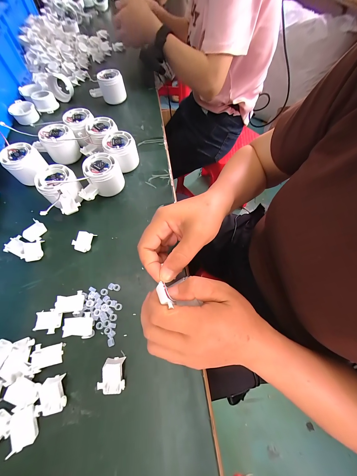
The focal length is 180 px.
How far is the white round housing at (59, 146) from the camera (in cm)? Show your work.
Edges: (48, 124), (73, 163)
Actual size ~ 8.8 cm
Size in pixels = sqrt((73 - 48)**2 + (163 - 124)**2) = 46 px
Depth = focal length * actual size / size in pixels = 180 * 8.8 / 46 = 34.4 cm
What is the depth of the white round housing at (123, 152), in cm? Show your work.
Edges: (109, 133), (137, 167)
Actual size ~ 8.3 cm
Size in pixels = sqrt((137 - 109)**2 + (167 - 133)**2) = 44 px
Depth = focal length * actual size / size in pixels = 180 * 8.3 / 44 = 34.0 cm
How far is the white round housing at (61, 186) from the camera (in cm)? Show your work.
Edges: (40, 171), (78, 211)
Actual size ~ 9.1 cm
Size in pixels = sqrt((78 - 40)**2 + (211 - 171)**2) = 55 px
Depth = focal length * actual size / size in pixels = 180 * 9.1 / 55 = 29.8 cm
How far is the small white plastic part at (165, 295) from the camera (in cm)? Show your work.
Edges: (159, 282), (172, 308)
Actual size ~ 3.0 cm
Size in pixels = sqrt((172 - 159)**2 + (308 - 282)**2) = 29 px
Depth = focal length * actual size / size in pixels = 180 * 3.0 / 29 = 18.6 cm
